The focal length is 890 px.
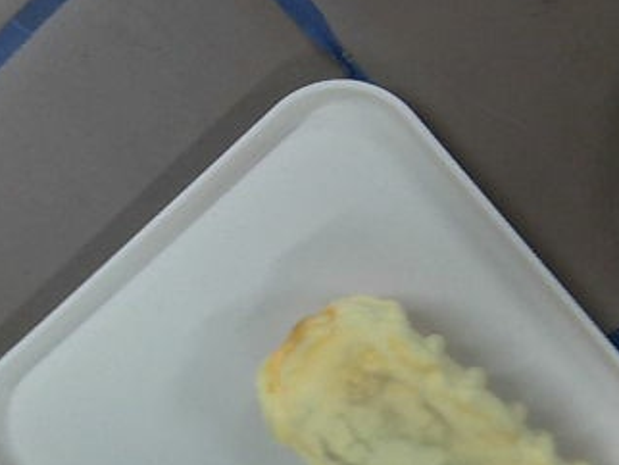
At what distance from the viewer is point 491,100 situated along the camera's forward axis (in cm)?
33.1

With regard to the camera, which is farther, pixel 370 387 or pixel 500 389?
pixel 500 389

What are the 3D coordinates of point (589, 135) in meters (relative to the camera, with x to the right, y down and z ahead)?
(0.098, -0.034, 0.329)

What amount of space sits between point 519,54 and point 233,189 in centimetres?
11.2

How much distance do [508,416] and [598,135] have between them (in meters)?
0.10

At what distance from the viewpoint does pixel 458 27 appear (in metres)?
0.33

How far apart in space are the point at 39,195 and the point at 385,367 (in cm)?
15.3

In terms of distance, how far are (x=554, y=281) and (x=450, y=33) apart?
3.75 inches

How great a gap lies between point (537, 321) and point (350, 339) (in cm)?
7.5

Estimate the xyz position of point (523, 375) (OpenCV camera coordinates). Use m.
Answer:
(0.079, 0.053, 0.335)

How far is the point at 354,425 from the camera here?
30.3 cm

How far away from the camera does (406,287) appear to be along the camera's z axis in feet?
1.10

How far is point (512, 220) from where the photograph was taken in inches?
13.13

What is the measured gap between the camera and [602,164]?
1.079 feet

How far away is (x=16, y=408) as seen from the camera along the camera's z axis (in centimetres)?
35.6

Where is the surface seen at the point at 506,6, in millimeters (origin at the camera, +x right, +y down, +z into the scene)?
(68, -78, 328)

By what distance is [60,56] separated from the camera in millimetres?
344

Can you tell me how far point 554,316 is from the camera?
0.33m

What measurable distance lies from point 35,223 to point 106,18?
84 millimetres

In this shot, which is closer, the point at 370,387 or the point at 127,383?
the point at 370,387

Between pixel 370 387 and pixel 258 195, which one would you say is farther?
pixel 258 195
